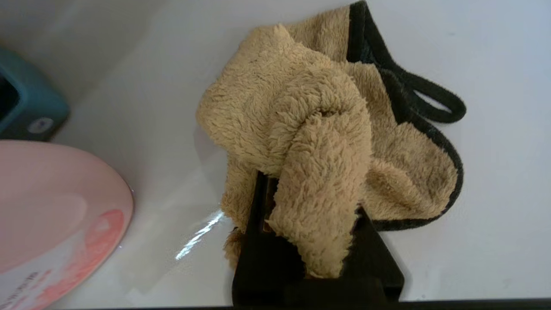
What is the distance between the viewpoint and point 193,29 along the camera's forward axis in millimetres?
179

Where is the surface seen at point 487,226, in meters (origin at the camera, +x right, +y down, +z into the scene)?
(0.125, 0.042, 0.163)

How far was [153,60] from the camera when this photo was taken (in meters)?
0.179

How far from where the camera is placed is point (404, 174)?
0.148 m

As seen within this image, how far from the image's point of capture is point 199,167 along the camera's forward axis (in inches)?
6.90

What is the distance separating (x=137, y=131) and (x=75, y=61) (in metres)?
0.063

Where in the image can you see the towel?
(310, 108)

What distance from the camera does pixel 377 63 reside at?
0.543 feet

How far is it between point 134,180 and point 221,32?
0.360ft

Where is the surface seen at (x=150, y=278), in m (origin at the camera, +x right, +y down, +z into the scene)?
(-0.080, 0.078, 0.174)

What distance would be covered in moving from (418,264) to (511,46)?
0.462ft

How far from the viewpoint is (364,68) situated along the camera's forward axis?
0.154 metres

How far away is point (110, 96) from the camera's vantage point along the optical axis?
178 millimetres

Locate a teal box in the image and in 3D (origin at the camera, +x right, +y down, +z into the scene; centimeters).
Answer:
[25, 108], at (-13.3, -2.5, 14.5)

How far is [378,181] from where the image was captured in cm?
15.0

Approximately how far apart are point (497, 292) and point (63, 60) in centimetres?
30.7
